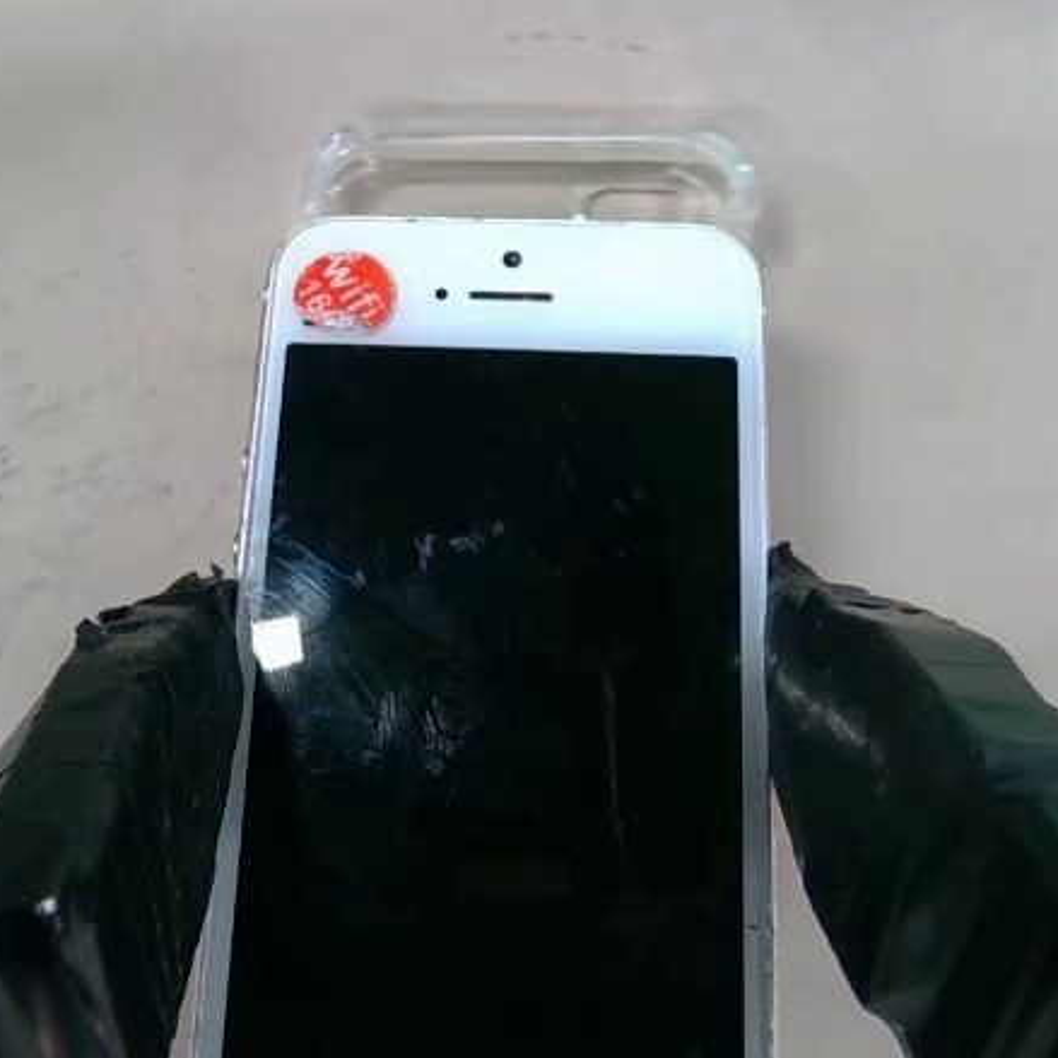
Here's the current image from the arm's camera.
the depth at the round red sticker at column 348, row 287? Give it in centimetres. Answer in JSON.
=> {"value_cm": 10.5}
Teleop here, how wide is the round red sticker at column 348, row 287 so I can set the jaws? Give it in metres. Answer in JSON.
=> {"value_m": 0.011}
